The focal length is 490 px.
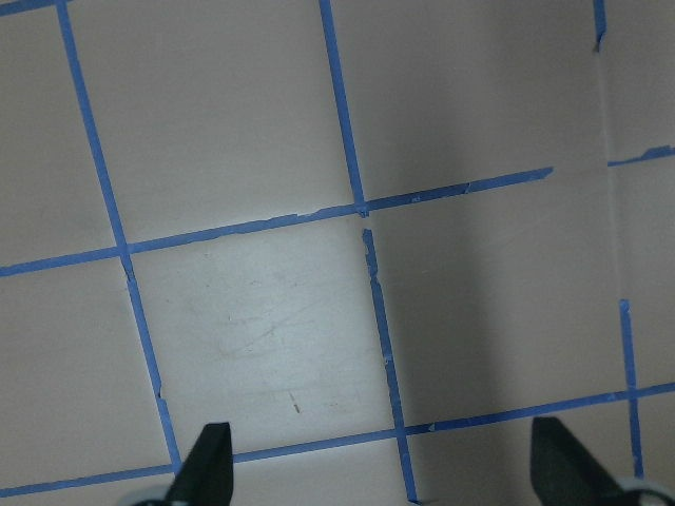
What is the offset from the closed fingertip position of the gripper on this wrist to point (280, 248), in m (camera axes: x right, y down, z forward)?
(-0.073, -0.062, 0.322)

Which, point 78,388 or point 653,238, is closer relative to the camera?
point 653,238

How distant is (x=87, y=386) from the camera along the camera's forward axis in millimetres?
510

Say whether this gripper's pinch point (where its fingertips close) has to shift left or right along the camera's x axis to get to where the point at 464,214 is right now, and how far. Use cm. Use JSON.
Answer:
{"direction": "right", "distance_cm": 10.7}

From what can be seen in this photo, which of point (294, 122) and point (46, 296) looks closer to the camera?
point (294, 122)

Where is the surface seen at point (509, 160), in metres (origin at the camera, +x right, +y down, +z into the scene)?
(0.160, -0.087, 0.466)

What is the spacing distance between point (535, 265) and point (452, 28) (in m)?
0.238

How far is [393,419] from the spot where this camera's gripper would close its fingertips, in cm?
37.2

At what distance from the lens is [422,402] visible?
0.507m

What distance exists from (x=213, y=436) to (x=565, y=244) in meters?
0.431

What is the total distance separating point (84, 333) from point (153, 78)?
0.265 metres

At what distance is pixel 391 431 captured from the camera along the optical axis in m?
0.513

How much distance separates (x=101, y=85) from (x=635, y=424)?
2.077 ft

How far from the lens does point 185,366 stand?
1.655ft

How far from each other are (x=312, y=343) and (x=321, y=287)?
0.059 m

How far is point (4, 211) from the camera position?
0.481 m

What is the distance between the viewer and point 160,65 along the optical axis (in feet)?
1.496

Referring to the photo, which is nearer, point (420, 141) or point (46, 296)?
point (420, 141)

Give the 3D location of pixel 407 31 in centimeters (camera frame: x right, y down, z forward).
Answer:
(6.0, -20.3, 44.8)

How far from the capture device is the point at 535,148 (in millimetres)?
463

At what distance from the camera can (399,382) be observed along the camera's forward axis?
1.654ft

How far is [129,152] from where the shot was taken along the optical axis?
0.470 meters

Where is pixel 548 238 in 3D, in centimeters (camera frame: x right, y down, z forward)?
(20.2, -1.3, 47.7)

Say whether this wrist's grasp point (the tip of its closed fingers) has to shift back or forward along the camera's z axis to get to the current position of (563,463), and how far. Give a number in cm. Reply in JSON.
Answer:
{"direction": "back", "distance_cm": 3.7}

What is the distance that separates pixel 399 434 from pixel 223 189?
31.1 centimetres
